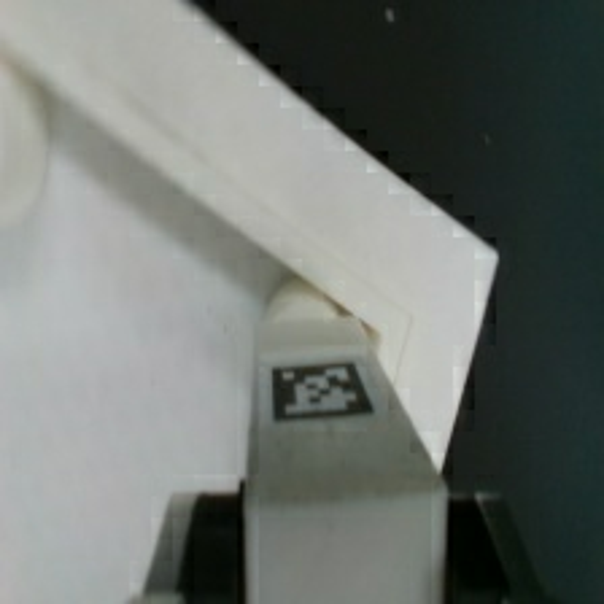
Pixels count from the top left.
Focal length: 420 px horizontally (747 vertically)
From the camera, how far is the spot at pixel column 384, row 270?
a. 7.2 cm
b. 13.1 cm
b
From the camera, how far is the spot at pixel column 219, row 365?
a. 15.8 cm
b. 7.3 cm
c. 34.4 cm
a
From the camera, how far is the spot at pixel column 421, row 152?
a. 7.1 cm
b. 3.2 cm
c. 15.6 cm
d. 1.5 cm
c
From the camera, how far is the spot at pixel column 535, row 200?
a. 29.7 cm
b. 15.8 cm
b
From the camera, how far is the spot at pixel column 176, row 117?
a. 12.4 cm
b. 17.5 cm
a
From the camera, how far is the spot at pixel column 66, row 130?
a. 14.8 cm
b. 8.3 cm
a
